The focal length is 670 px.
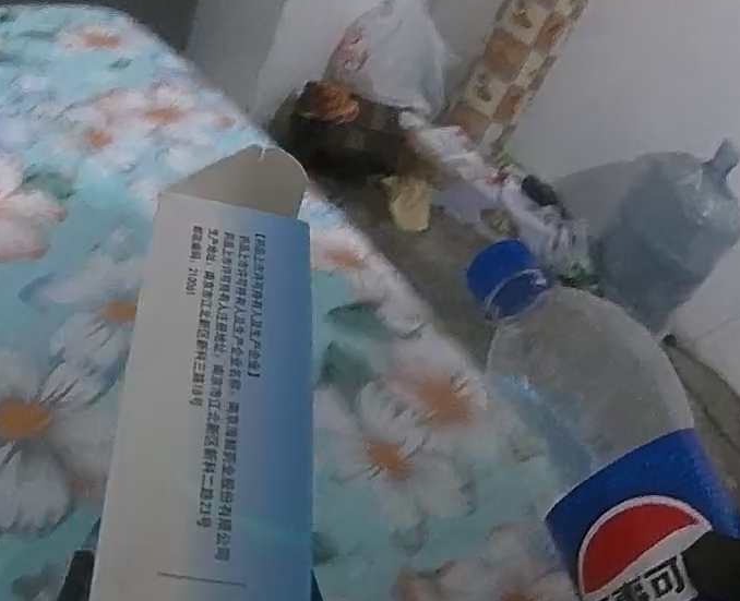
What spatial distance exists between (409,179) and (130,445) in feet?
4.35

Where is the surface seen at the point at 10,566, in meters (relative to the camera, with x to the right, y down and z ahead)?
(-0.090, 0.067, 0.143)

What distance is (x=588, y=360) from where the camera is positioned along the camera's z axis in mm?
210

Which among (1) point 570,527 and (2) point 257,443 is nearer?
(2) point 257,443

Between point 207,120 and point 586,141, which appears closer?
point 207,120

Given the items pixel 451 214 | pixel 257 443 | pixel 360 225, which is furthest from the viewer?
pixel 451 214

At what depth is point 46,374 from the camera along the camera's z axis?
19.9 cm

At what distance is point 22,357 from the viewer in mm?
199

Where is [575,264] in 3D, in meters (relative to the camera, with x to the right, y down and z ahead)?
(0.459, -0.090, 1.445)

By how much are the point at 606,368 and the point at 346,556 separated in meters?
0.11

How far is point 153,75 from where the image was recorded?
418mm

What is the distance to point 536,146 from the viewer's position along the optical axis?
65.20 inches

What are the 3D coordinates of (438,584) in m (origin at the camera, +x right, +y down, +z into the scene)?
(0.029, 0.103, 0.235)

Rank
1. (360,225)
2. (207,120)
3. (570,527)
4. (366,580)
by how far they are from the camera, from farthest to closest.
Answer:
(360,225) > (207,120) > (366,580) > (570,527)

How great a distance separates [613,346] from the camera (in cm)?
21.1

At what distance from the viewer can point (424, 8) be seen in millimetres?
1668

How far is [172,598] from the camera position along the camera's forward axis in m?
0.09

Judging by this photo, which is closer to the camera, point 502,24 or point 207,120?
point 207,120

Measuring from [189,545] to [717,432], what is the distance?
1.59 metres

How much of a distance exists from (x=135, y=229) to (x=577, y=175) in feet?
4.98

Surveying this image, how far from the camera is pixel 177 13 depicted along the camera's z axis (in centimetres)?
119.6

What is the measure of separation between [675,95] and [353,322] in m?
1.42

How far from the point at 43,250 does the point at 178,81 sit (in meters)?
0.22
